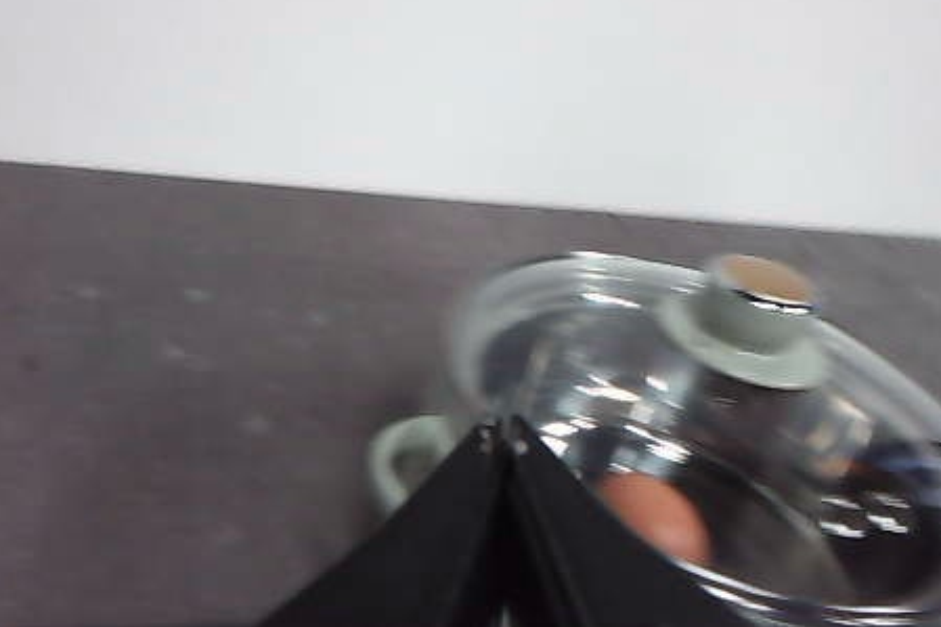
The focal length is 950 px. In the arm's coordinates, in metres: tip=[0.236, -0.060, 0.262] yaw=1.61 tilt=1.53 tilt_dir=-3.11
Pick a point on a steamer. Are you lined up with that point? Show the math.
Steamer: at (413, 453)
Where the gripper would land if lowered straight down: below the image
Offset right in the image: about -0.001 m
Offset up in the image: about 0.193 m
Image right, in the arm's axes = (cos(yaw), sin(yaw)) = (cos(1.61), sin(1.61)) = (-0.039, 0.999)
Image up, in the arm's axes = (-sin(yaw), cos(yaw)) = (-0.999, -0.039)
Move = offset right * image right + offset up * image up = -0.001 * (-0.039, 0.999) + 0.193 * (-0.999, -0.039) = (-0.193, -0.009) m
New position = tip + move = (0.236, -0.060) + (-0.193, -0.009) = (0.043, -0.069) m
Length of the move = sqrt((-0.193)^2 + (-0.009)^2) = 0.193 m
Lined up (within 0.02 m)? 0.193 >= 0.02, so no
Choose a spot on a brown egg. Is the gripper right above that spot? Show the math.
Brown egg: at (659, 516)
Where the gripper would land if lowered straight down: below the image
Offset right in the image: about 0.110 m
Offset up in the image: about 0.223 m
Image right, in the arm's axes = (cos(yaw), sin(yaw)) = (cos(1.61), sin(1.61)) = (-0.039, 0.999)
Image up, in the arm's axes = (-sin(yaw), cos(yaw)) = (-0.999, -0.039)
Move = offset right * image right + offset up * image up = 0.110 * (-0.039, 0.999) + 0.223 * (-0.999, -0.039) = (-0.227, 0.101) m
New position = tip + move = (0.236, -0.060) + (-0.227, 0.101) = (0.009, 0.041) m
Length of the move = sqrt((-0.227)^2 + 0.101^2) = 0.248 m
Lined up (within 0.02 m)? 0.248 >= 0.02, so no
